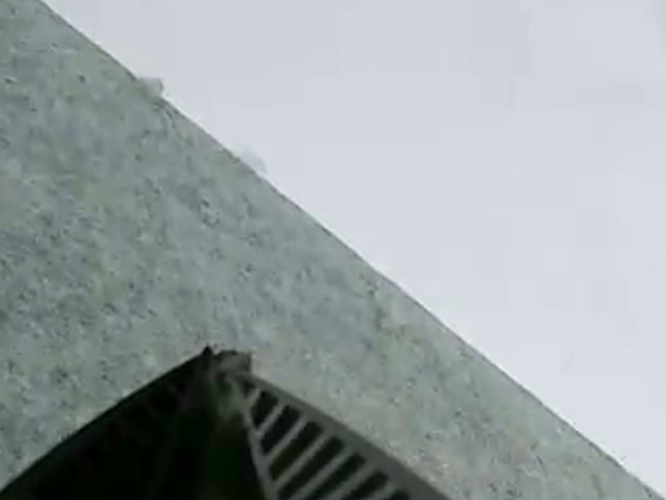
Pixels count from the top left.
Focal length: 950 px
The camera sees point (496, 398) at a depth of 48.8 cm.
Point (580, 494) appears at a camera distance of 48.4 cm.
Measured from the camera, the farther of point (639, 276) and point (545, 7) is point (639, 276).
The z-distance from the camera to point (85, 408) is 27.9 cm.
